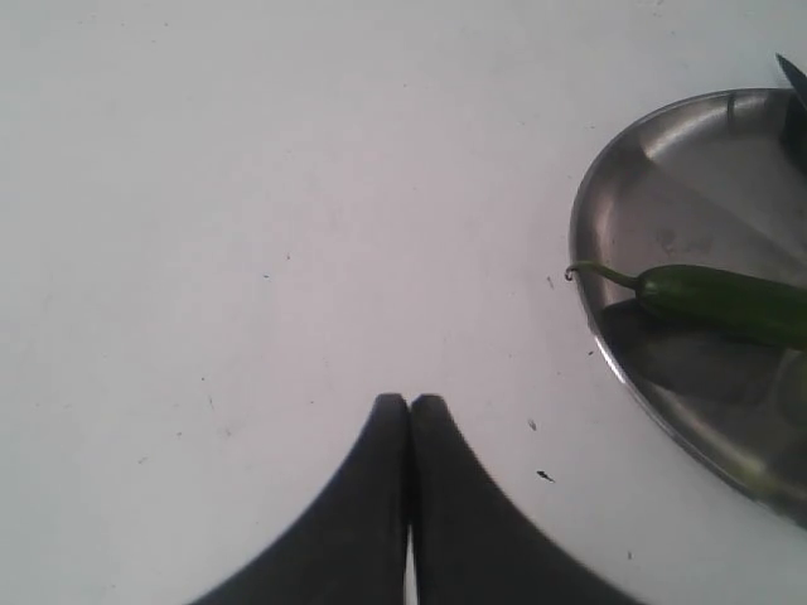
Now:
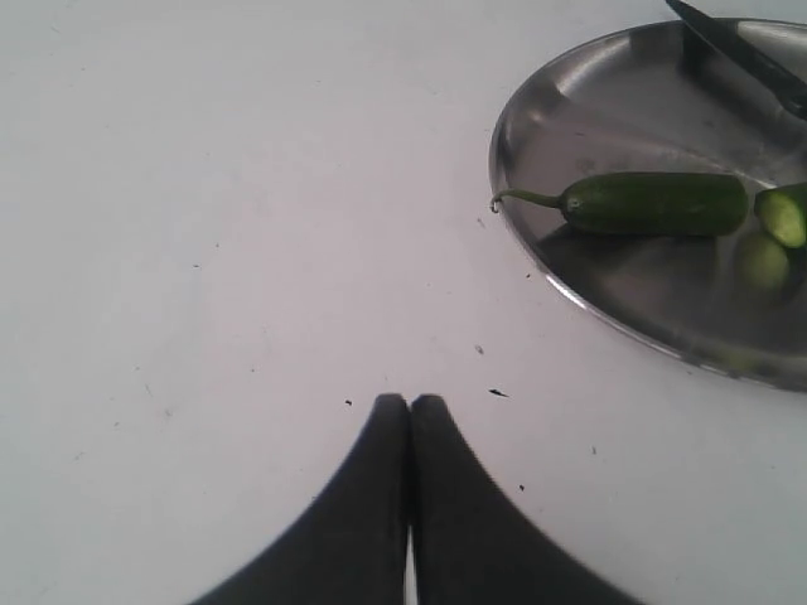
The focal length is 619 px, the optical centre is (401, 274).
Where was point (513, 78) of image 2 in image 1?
[604, 122]
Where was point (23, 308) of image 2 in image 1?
[96, 292]
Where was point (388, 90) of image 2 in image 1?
[474, 111]
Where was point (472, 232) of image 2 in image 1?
[540, 293]
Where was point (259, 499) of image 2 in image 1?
hidden
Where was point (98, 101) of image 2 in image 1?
[181, 69]
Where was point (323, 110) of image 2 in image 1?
[405, 122]
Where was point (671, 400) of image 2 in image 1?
[713, 517]
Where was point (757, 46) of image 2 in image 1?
out of view
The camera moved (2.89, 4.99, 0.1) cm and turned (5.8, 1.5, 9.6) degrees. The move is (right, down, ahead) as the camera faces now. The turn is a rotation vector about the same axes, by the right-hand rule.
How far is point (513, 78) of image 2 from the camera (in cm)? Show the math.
Same point in image 1: (604, 122)
Lens distortion: small
Corrected for the turn = (604, 122) rotated by (-5.8, -1.5, -9.6) degrees = (560, 158)
Parallax in y = 158 - 78 = 80 px
Pixels from centre = 158 - 274 = -116 px
Depth = (focal length × move down - pixels from centre × move ahead) / parallax = (619 × 4.99 - (-116) × 0.1) / 80 = (3088.81 - (-11.6)) / 80 = 3100.41 / 80 = 38.8 cm
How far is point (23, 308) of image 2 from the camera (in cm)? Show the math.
Same point in image 1: (96, 292)
Lens distortion: small
Corrected for the turn = (96, 292) rotated by (-5.8, -1.5, -9.6) degrees = (85, 409)
Parallax in y = 409 - 308 = 101 px
Pixels from centre = 409 - 274 = 135 px
Depth = (focal length × move down - pixels from centre × move ahead) / parallax = (619 × 4.99 - 135 × 0.1) / 101 = (3088.81 - 13.5) / 101 = 3075.31 / 101 = 30.4 cm
